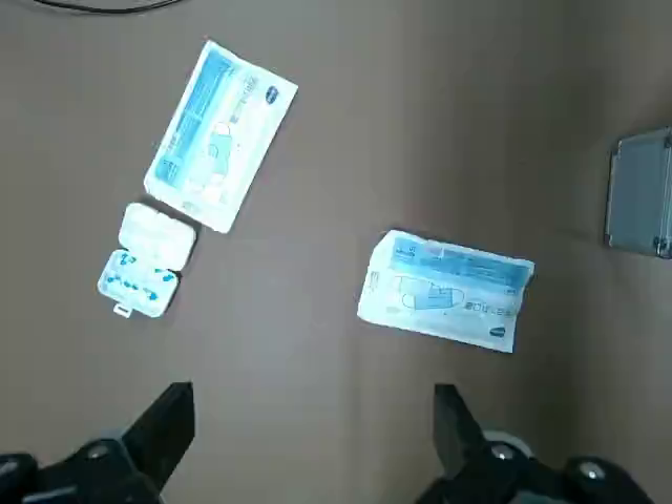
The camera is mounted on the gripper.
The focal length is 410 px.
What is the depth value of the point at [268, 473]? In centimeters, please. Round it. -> approx. 68 centimeters
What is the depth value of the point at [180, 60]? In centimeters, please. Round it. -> approx. 60 centimeters
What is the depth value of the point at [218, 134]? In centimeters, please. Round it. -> approx. 60 centimeters
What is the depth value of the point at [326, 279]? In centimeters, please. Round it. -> approx. 63 centimeters
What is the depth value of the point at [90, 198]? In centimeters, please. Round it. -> approx. 63 centimeters
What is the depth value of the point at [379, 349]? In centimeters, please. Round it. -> approx. 64 centimeters
